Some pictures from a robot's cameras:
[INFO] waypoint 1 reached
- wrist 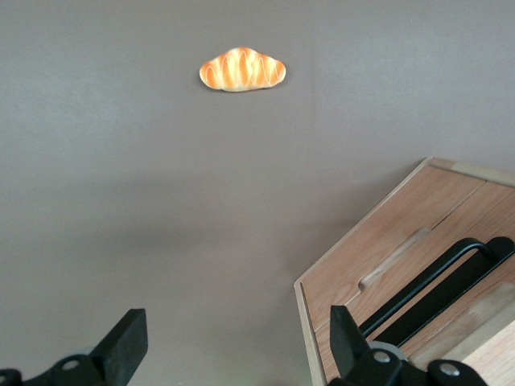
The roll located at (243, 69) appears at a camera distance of 0.48 m.
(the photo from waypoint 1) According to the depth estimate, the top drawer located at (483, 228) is 0.34 m from the camera.
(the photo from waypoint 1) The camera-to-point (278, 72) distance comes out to 0.49 m.
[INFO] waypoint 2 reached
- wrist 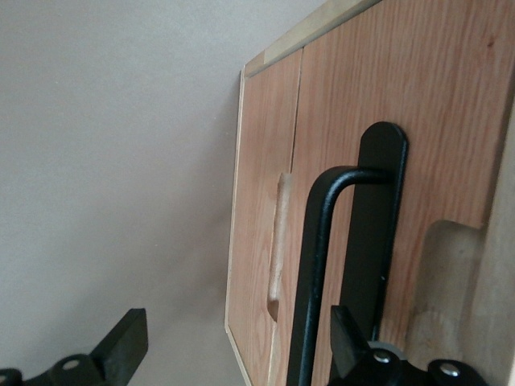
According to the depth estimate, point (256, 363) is 0.29 m from the camera.
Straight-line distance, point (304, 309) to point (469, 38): 0.12 m.
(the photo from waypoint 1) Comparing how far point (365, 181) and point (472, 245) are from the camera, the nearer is point (472, 245).
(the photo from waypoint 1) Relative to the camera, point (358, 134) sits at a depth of 0.53 m.
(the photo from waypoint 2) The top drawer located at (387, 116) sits 0.14 m from the camera.
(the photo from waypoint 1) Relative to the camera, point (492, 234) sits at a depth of 0.32 m.
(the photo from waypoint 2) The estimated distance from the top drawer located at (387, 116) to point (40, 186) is 0.34 m.
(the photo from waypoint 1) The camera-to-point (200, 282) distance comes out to 0.59 m.
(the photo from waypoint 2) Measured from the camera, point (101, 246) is 0.35 m away.
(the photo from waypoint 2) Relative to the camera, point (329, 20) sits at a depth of 0.18 m.
